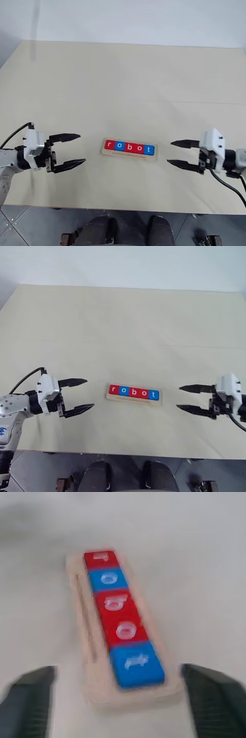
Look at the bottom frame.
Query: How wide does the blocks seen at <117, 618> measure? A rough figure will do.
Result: 3 centimeters
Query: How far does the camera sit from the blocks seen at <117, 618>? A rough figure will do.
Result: 20 centimeters
